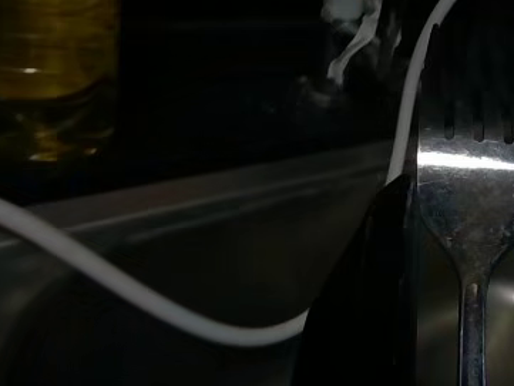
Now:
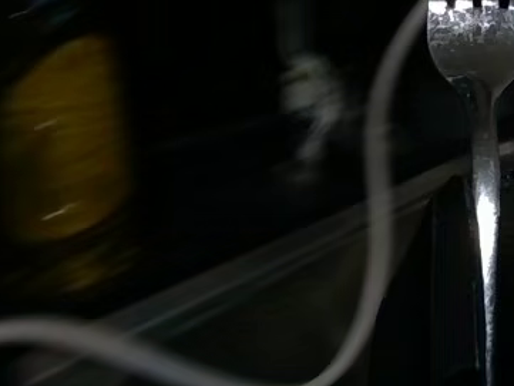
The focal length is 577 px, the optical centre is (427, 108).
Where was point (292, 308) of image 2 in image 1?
[276, 239]
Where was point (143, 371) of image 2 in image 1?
[85, 272]
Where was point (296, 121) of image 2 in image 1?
[336, 32]
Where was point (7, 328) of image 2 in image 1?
out of view
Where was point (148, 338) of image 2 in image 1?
[103, 236]
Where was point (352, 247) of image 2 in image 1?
[359, 188]
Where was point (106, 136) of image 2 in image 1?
out of view
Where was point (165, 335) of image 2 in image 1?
[123, 237]
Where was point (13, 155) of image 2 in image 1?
out of view
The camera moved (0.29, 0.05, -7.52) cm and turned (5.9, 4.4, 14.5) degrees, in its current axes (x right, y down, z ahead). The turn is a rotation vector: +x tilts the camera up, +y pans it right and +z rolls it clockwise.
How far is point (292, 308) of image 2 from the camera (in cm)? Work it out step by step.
Same point in image 1: (276, 239)
Lens distortion: small
Corrected for the turn = (276, 239) rotated by (-5.9, -4.4, -14.5) degrees = (270, 348)
Disparity in y = 348 - 308 = 40 px
Pixels from centre = 348 - 108 = 240 px
Depth = (focal length * move down - pixels from centre * move ahead) / disparity = (577 * 0.05 - 240 * (-7.52)) / 40 = (28.85 - (-1804.8)) / 40 = 1833.65 / 40 = 45.8 cm
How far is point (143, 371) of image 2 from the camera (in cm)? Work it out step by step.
Same point in image 1: (85, 272)
Lens distortion: small
Corrected for the turn = (85, 272) rotated by (-5.9, -4.4, -14.5) degrees = (71, 443)
Disparity in x = 71 - 143 = -72 px
Pixels from centre = 71 - 427 = -356 px
Depth = (focal length * move right - pixels from centre * move ahead) / disparity = (577 * 0.29 - (-356) * (-7.52)) / (-72) = (167.33 - 2677.12) / (-72) = -2509.79 / (-72) = 34.9 cm
